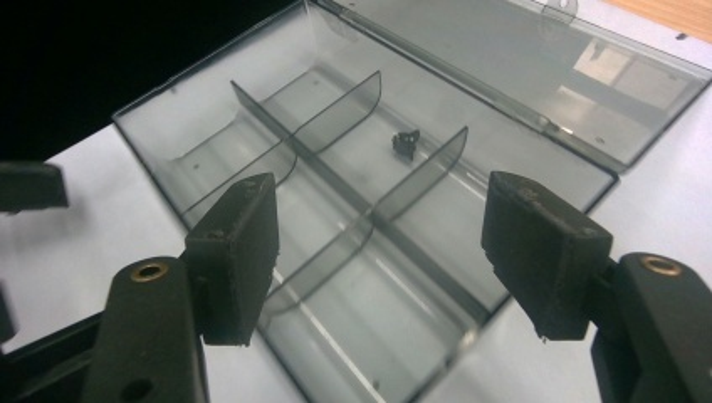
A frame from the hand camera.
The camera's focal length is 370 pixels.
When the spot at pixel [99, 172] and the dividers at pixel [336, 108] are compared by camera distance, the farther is the spot at pixel [99, 172].
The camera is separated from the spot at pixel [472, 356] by 14.2 centimeters.
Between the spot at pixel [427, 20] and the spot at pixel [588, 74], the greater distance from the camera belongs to the spot at pixel [427, 20].
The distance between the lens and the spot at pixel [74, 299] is 17.7 centimeters.
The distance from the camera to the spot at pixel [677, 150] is 17.6 centimeters.
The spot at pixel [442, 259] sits 16.2 centimeters from the camera.
